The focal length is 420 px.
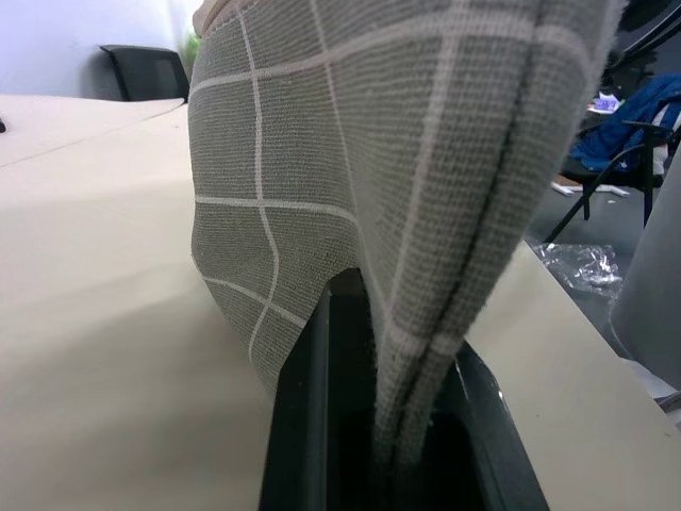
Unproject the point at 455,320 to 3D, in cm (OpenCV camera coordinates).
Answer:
(1.6, 0.9, 5.7)

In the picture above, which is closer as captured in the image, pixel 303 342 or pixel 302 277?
pixel 303 342

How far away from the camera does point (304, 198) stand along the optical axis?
0.100 metres

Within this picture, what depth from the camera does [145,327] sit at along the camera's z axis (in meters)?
0.172

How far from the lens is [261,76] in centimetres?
10.2

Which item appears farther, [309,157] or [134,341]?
[134,341]

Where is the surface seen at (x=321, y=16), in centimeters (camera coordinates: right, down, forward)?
(-0.3, -4.5, 7.8)

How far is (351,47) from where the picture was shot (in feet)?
0.221

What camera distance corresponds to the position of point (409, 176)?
5.9 centimetres

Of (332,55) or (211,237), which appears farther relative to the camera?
(211,237)

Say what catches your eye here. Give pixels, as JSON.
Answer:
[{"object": "black office chair", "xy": [144, 72]}]

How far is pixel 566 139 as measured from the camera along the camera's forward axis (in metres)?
0.056

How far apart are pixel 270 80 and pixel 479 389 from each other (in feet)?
0.265

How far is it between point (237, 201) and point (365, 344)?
70mm

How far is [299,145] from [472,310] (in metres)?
0.058

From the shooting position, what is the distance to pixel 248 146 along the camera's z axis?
4.39 inches

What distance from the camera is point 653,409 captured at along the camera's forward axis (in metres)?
0.147

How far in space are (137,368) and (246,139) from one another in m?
0.093
